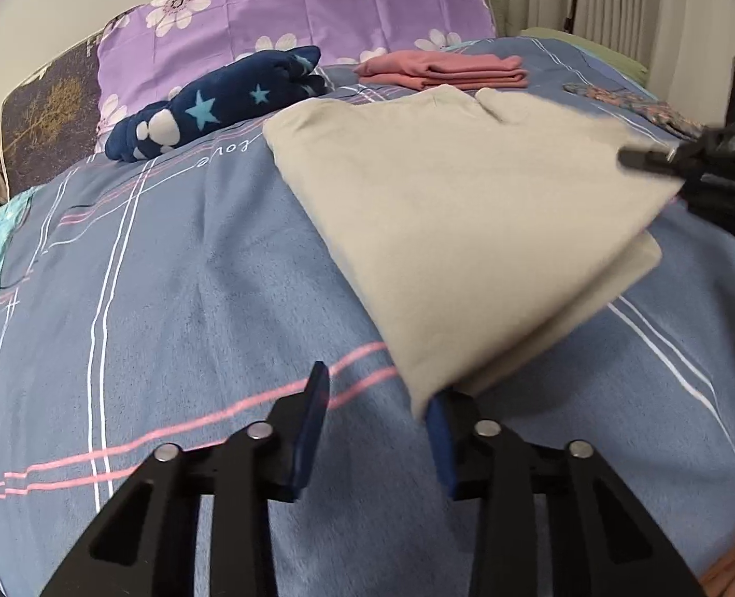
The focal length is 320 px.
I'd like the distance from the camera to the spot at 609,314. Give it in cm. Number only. 14.1
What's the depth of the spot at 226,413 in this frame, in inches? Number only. 4.9
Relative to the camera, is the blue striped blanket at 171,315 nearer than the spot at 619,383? no
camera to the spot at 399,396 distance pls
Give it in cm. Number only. 12.4
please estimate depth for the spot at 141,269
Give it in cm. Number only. 19.3
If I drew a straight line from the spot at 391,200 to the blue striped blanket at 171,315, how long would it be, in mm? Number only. 140
